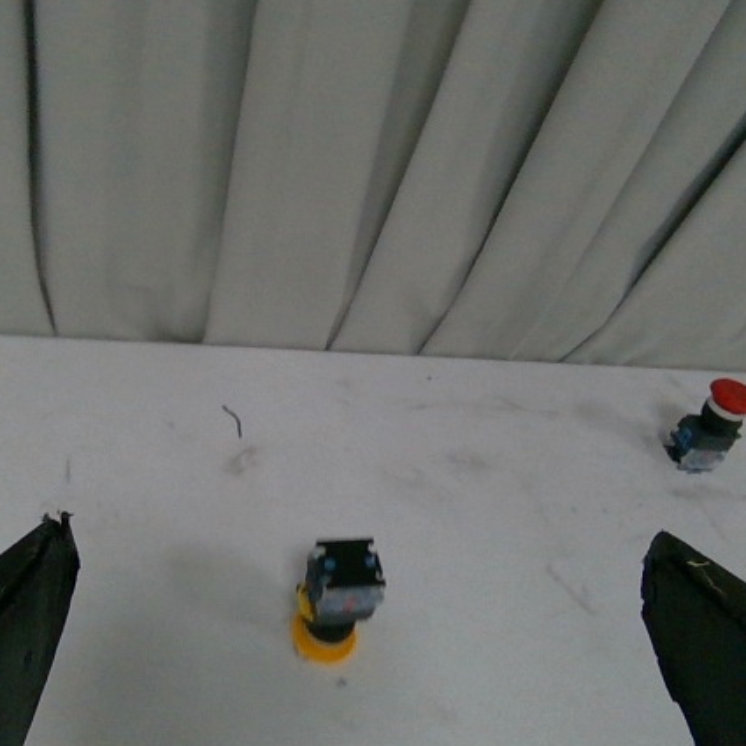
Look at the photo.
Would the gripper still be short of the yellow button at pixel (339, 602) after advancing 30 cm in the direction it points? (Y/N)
N

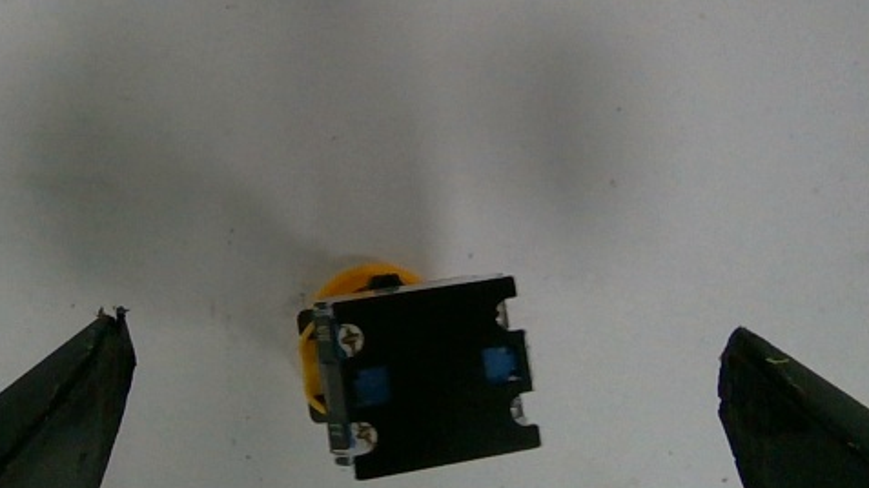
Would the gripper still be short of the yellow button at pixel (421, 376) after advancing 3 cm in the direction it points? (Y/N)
N

